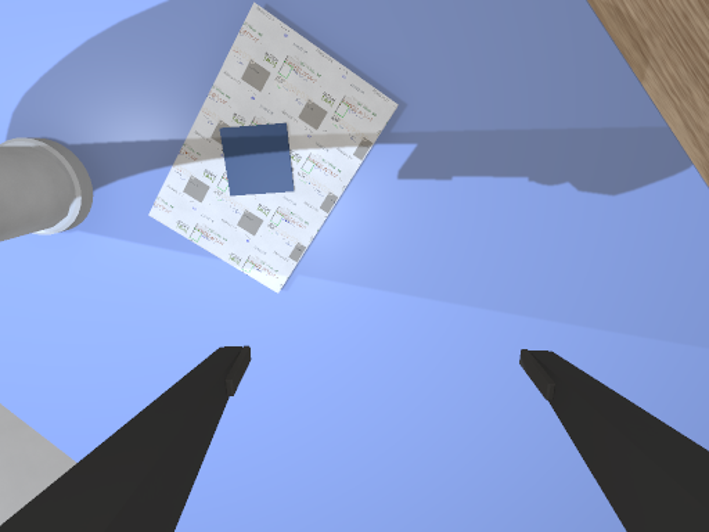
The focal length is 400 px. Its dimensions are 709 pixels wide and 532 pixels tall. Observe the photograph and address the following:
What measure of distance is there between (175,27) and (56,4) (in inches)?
4.07

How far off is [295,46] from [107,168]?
21.4 cm

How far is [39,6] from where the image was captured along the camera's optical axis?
0.35 m

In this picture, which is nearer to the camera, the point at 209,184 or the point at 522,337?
the point at 209,184

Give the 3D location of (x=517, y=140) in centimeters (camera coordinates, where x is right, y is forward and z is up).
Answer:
(14.9, 36.9, 11.5)

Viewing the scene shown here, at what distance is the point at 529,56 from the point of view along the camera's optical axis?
0.35 meters

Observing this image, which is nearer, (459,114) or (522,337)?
(459,114)

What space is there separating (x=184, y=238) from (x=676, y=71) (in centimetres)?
140.8

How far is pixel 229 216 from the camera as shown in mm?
386

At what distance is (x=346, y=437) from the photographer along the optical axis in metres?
0.47

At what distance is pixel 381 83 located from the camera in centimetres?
35.8

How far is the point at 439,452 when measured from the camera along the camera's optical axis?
0.47 meters

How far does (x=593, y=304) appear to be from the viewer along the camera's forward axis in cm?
41.3

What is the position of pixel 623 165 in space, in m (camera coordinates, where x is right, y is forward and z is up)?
(0.249, 0.372, 0.093)

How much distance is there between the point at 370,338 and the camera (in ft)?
1.42

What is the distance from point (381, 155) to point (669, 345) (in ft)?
1.19

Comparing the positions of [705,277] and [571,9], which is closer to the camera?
[571,9]
